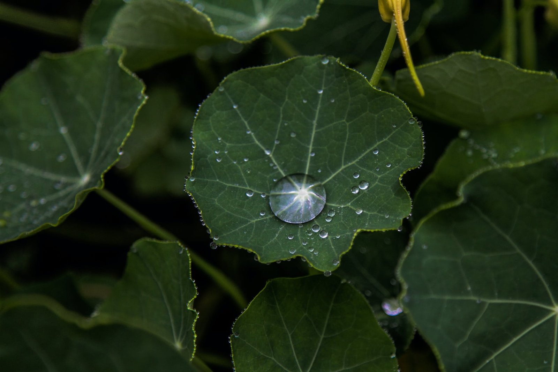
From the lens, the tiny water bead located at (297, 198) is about 14.7 centimetres away.
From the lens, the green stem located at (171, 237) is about 17.2 centimetres away.
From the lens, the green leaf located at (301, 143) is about 15.0 centimetres away.
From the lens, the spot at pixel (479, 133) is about 17.0 centimetres away.
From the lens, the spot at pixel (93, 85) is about 18.2 centimetres away.
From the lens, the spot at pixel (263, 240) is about 14.1 centimetres away.
